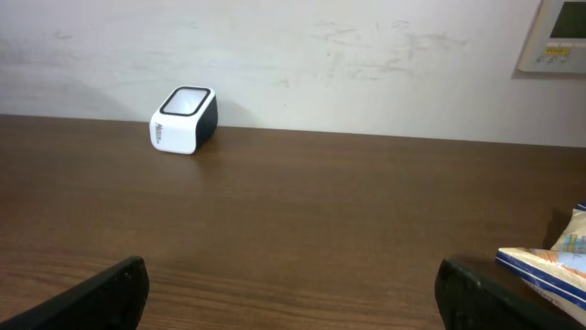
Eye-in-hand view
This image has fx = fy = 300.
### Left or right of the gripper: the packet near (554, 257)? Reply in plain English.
To bring the tool in line with the packet near (554, 257), nudge it right.

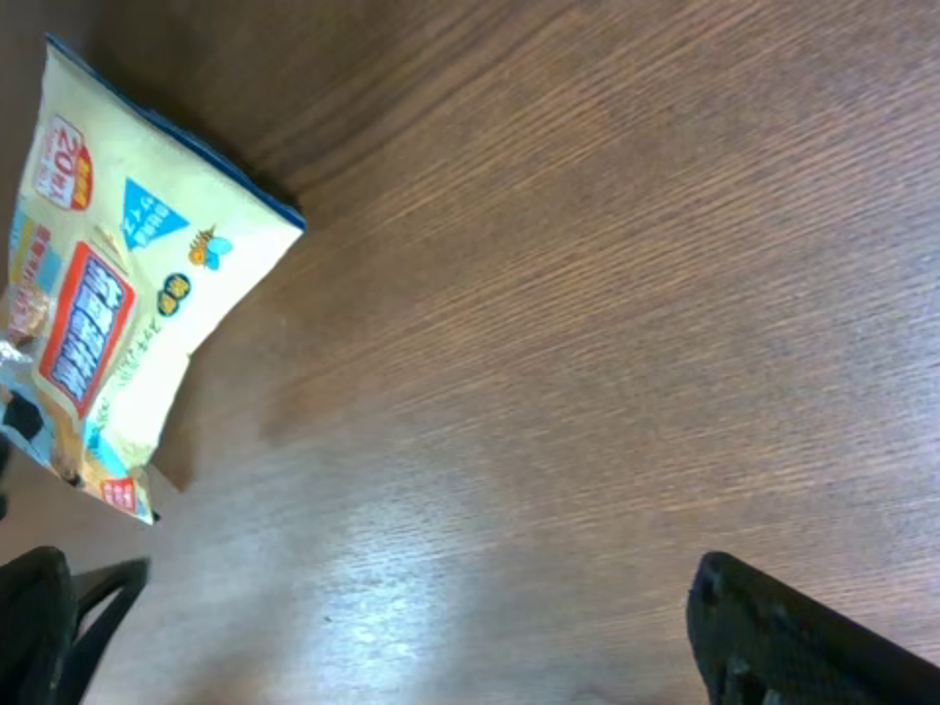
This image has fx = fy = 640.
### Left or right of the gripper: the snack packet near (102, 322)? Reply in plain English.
To bring the tool in line with the snack packet near (102, 322), nudge it left.

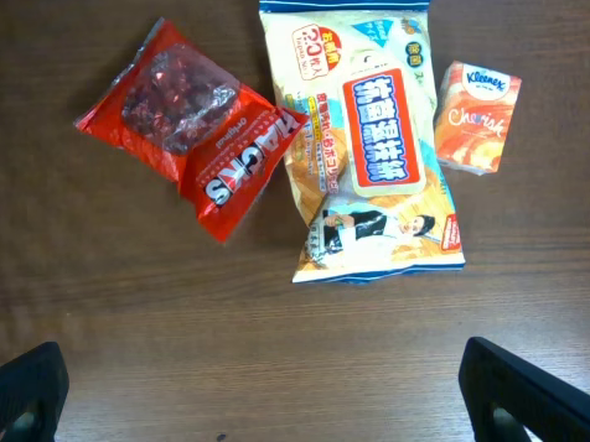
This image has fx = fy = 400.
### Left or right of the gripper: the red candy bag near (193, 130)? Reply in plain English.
To bring the tool in line with the red candy bag near (193, 130), nudge it left.

